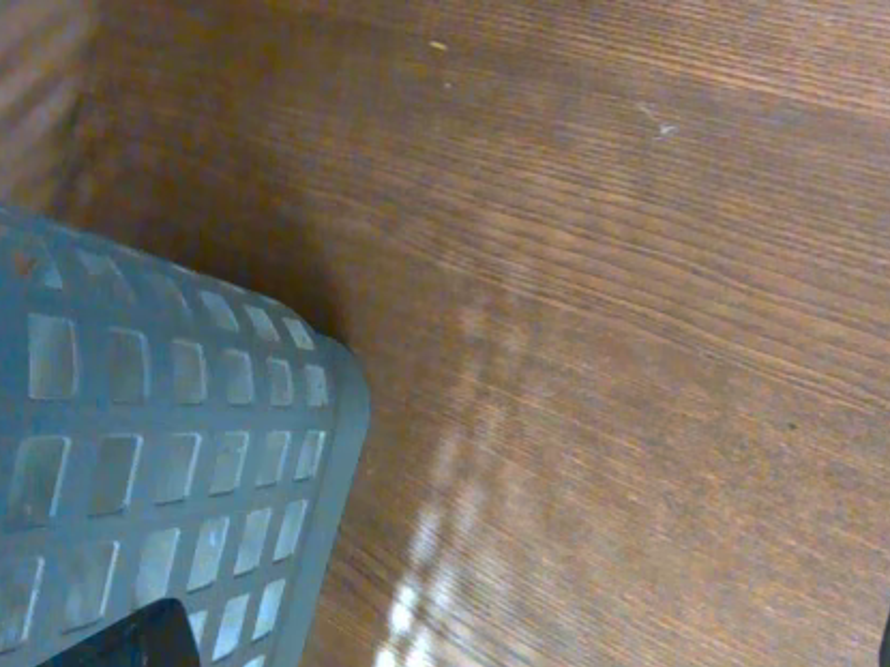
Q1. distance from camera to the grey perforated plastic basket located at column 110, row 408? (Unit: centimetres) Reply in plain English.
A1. Somewhere near 19.7 cm.

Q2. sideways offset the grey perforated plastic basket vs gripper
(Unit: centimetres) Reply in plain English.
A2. My estimate is 12.3 cm left.

